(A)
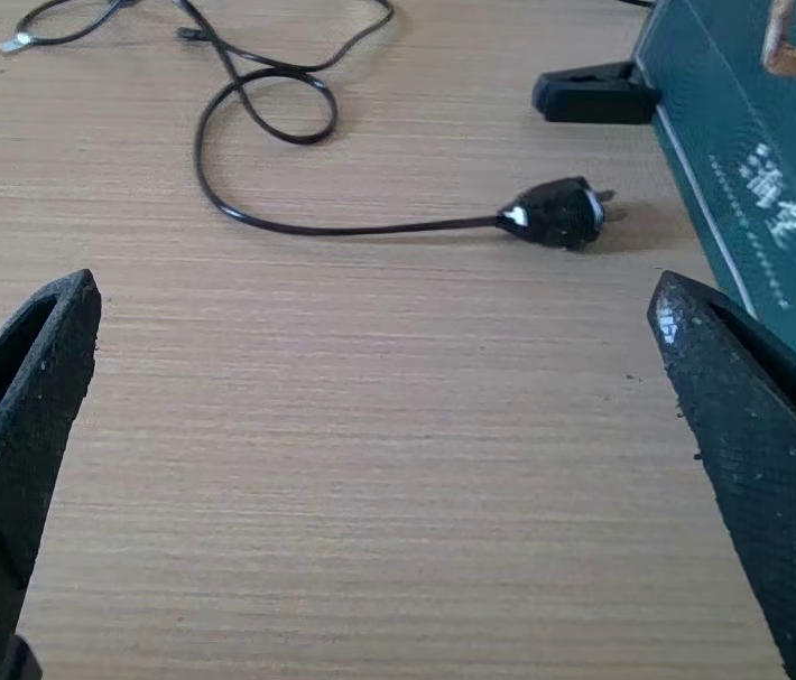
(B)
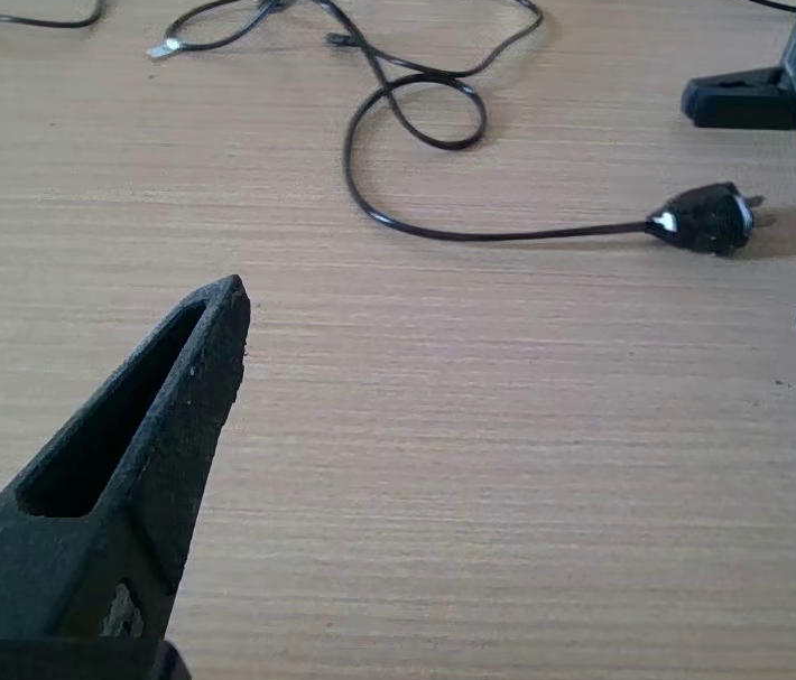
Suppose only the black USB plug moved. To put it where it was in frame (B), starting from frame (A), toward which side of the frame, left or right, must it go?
right
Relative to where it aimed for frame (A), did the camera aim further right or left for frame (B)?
left
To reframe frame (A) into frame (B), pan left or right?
left
